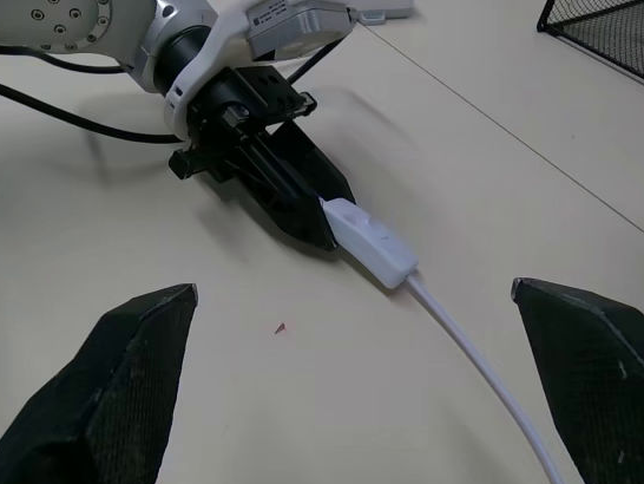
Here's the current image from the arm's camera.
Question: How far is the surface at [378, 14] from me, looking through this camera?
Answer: roughly 18.2in

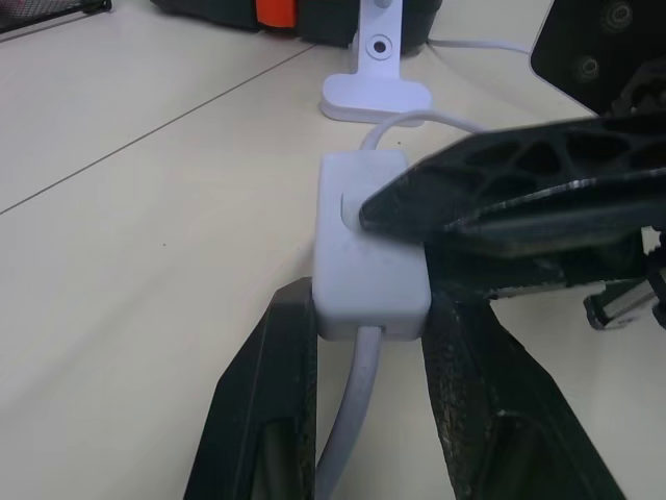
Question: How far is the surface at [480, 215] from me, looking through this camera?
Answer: roughly 3.0in

